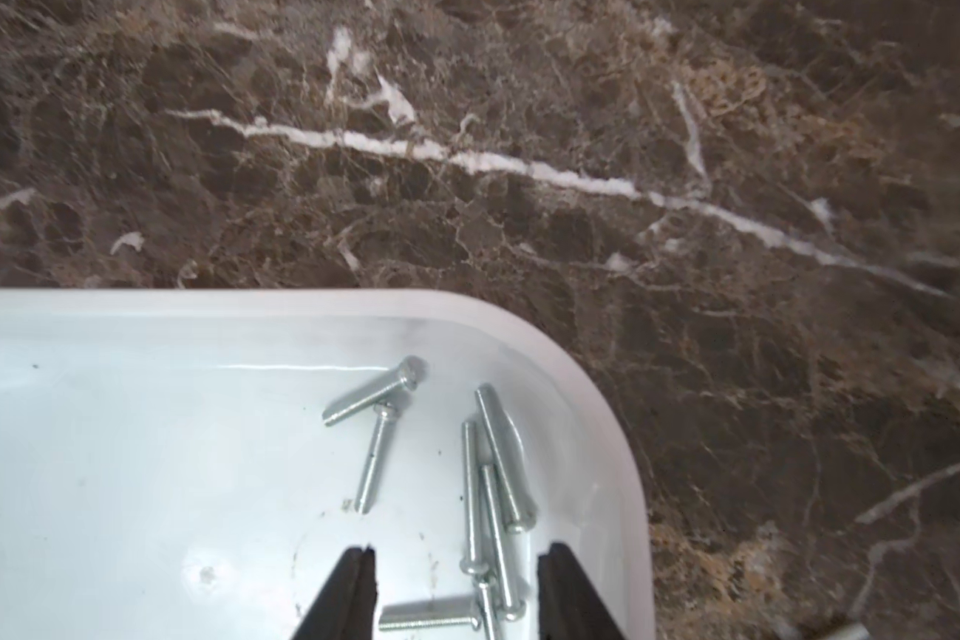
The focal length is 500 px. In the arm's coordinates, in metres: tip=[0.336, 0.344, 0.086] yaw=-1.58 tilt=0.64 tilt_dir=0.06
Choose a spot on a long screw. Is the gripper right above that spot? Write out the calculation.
Long screw: at (476, 558)
Spot straight below the gripper: (460, 500)
Error right in the image ≈ 0.005 m
Error up in the image ≈ -0.017 m
Image right, in the arm's axes = (cos(yaw), sin(yaw)) = (cos(-1.58), sin(-1.58)) = (-0.009, -1.000)
Image up, in the arm's axes = (-sin(yaw), cos(yaw)) = (1.000, -0.009)
Move = error right · image right + error up · image up = 0.005 · (-0.009, -1.000) + (-0.017) · (1.000, -0.009) = (-0.017, -0.005) m
Goal = tip + move = (0.336, 0.344) + (-0.017, -0.005) = (0.319, 0.339) m
Length of the move = √((-0.017)² + (-0.005)²) = 0.018 m
Lined up (within 0.02 m)? 0.018 < 0.02, so yes
